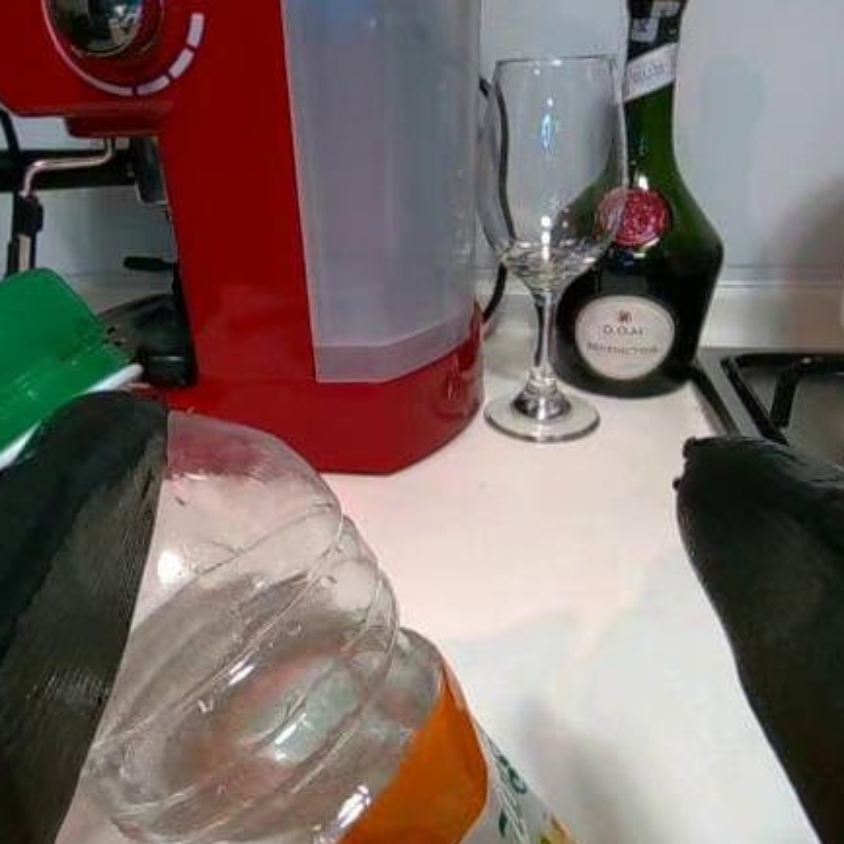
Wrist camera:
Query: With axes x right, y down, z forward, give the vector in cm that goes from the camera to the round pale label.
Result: 14.9, -2.5, 45.2
